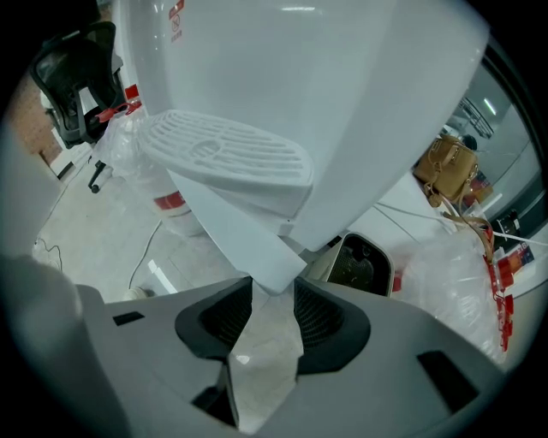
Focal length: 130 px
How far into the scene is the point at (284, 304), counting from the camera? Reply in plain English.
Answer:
In this image, the depth of the point at (284, 304) is roughly 39.1 centimeters.
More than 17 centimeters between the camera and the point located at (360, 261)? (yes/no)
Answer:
yes
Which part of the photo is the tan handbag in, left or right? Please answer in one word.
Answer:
Right
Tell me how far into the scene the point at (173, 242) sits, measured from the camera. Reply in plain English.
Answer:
Measured from the camera, the point at (173, 242) is 45.4 centimeters away.
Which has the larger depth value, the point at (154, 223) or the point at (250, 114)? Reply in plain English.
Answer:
Comparing how far the point at (154, 223) and the point at (250, 114) are from the camera, the farther is the point at (154, 223).
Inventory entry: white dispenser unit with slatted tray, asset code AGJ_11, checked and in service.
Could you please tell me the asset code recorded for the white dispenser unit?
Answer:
The recorded asset code is AGJ_11.
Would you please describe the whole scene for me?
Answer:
A gripper with black-padded jaws reaches towards a large, glossy white appliance that has a slatted white tray sticking out of its front. Around it are a black office chair, some clear plastic bags, a brown bag and an open bin-like container on a pale floor.
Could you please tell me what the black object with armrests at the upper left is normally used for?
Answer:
Sitting on
